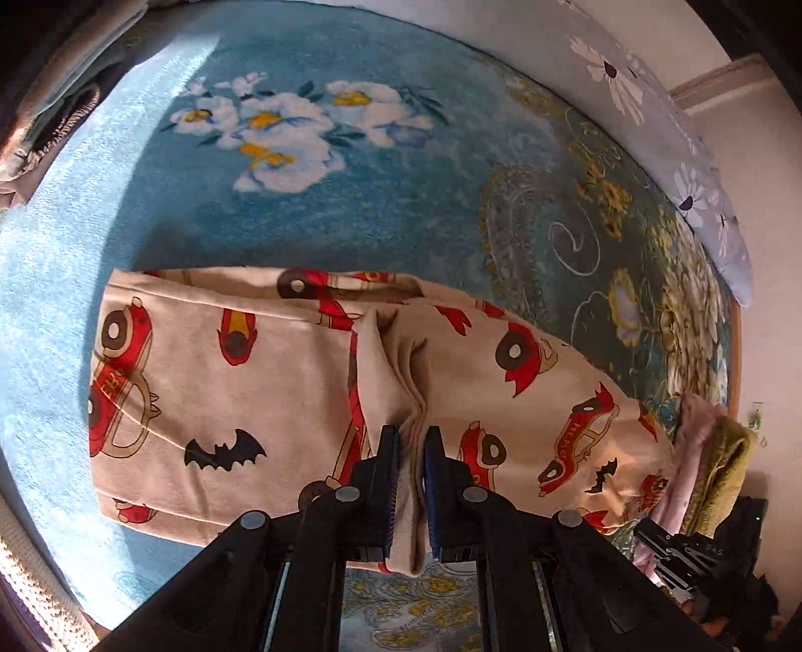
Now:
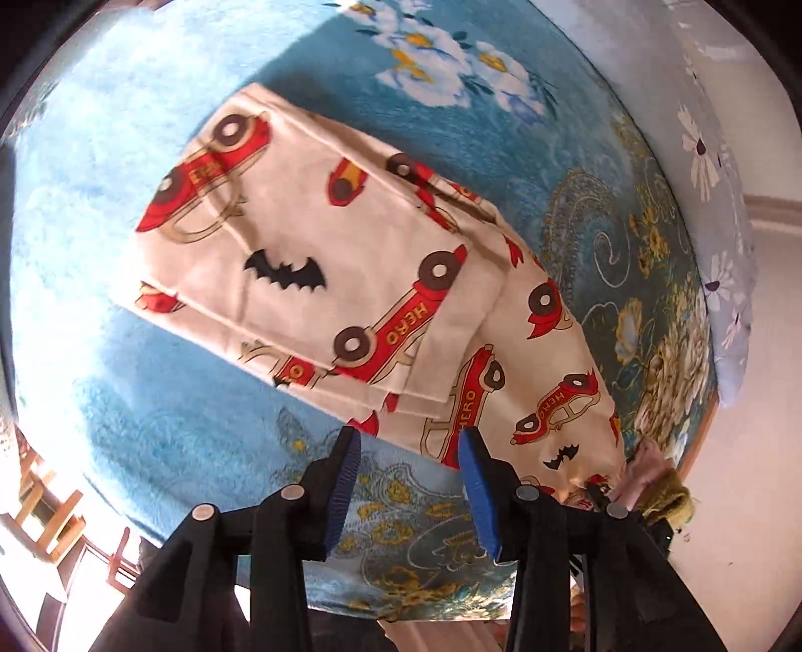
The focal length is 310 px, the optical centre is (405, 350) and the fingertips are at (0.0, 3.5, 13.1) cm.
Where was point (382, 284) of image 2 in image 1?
[319, 424]
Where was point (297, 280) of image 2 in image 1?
[236, 457]
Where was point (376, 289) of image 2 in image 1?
[316, 432]
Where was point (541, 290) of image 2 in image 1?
[506, 342]
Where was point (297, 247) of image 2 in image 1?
[221, 423]
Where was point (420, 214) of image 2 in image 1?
[325, 330]
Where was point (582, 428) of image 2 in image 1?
[613, 442]
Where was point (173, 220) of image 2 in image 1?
[109, 439]
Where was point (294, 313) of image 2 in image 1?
[249, 490]
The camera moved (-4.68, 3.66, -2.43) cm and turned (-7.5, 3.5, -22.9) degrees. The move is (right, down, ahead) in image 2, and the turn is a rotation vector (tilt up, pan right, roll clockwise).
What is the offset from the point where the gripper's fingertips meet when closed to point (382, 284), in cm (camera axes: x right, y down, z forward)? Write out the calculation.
Match in image 1: (319, 424)
Lens distortion: small
With the camera's turn undone = (319, 424) rotated by (7.5, -3.5, 22.9) degrees = (286, 341)
Disparity in x = 286 - 382 = -96 px
Pixels from centre = 286 - 405 = -119 px
Depth = (focal length * move right - pixels from centre * move ahead) / disparity = (310 * (-4.68) - (-119) * (-2.43)) / (-96) = (-1450.8 - 289.17) / (-96) = -1739.97 / (-96) = 18.1 cm
Right of the camera = (x - centre x) * depth / focal length = (382 - 405) * 18.1 / 310 = -1.3 cm
Down from the camera = (y - centre y) * depth / focal length = (284 - 350) * 18.1 / 310 = -3.9 cm
From the fingertips = (right, down, depth) - fingertips = (-1.3, -3.9, 18.1) - (0.0, 3.5, 13.1) = (-1.3, -7.4, 5.0) cm
Between the fingers? no
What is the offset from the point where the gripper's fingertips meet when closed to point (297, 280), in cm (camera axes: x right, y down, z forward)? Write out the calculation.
Match in image 1: (236, 457)
Lens distortion: too large to triangulate
Depth by eye ≈ 15.8 cm
Right of the camera ≈ -5.9 cm
Down from the camera ≈ -3.8 cm
From the fingertips = (right, down, depth) - fingertips = (-5.9, -3.8, 15.8) - (0.0, 3.5, 13.1) = (-5.9, -7.3, 2.7) cm
Between the fingers? no
